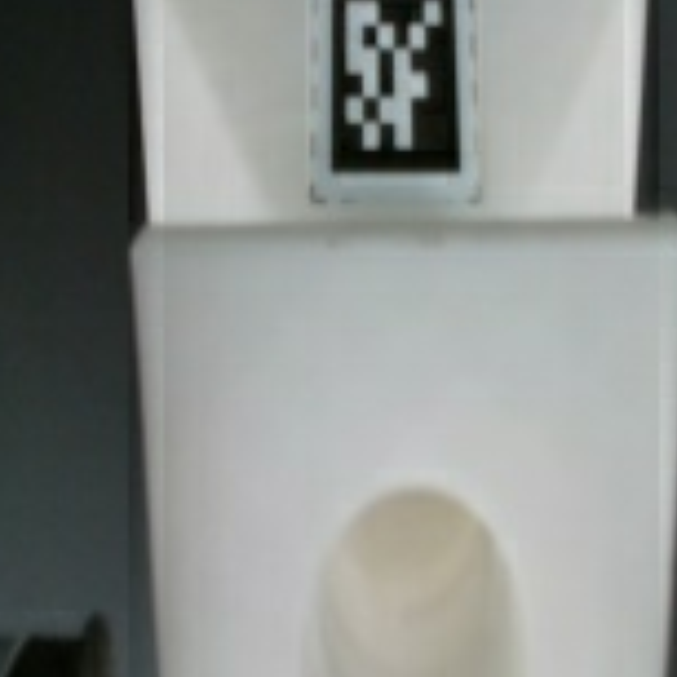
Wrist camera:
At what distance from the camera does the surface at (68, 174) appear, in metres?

0.137 metres

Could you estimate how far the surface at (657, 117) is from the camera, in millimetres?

130 millimetres

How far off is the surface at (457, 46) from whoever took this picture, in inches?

4.6 inches

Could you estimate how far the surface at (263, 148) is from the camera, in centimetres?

12.8 centimetres

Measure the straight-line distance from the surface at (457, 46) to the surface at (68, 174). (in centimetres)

7.5 centimetres

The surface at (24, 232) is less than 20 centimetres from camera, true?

yes

